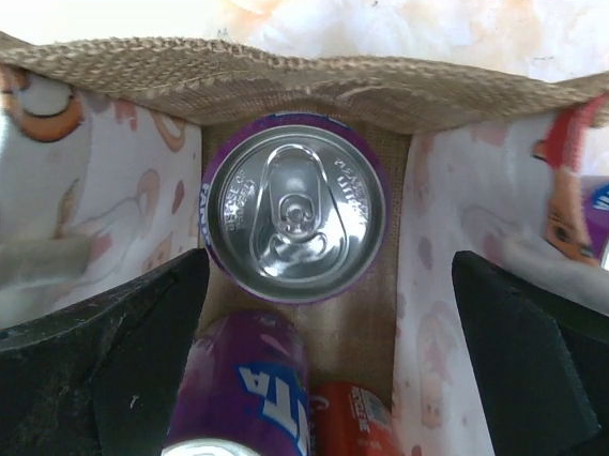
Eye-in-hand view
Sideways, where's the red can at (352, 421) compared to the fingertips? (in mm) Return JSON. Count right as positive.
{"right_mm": 9}
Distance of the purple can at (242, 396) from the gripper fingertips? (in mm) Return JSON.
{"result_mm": 60}
